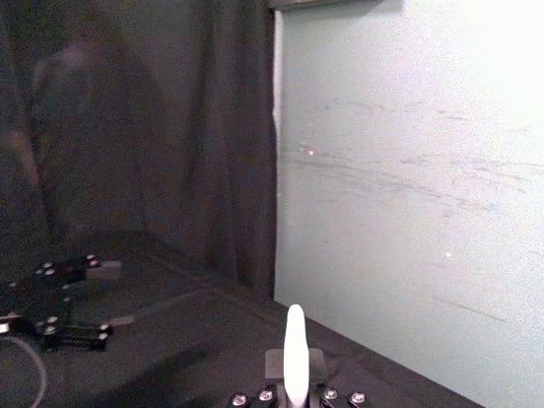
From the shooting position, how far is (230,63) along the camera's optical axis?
0.836 metres

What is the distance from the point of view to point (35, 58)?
0.667 metres

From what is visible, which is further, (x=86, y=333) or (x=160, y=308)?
(x=160, y=308)

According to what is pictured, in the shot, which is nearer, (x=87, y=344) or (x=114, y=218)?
(x=87, y=344)

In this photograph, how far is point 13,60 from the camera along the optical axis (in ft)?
2.126

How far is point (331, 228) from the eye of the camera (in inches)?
34.19

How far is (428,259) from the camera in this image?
73.0 cm

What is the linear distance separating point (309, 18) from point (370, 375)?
0.689 metres

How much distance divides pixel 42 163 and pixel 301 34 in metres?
0.578

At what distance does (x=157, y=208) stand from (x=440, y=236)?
1.939 ft

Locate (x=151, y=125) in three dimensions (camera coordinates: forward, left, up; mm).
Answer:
(812, 252, 164)

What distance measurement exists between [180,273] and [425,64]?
555mm

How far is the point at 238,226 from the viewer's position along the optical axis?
94.0cm

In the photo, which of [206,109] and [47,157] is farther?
[206,109]

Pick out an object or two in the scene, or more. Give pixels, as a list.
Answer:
- spoon (295, 357)

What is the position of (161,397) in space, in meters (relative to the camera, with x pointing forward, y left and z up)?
(0.394, 0.115, -0.201)

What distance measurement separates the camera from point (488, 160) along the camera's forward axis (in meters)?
0.632

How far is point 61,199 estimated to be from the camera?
2.503ft
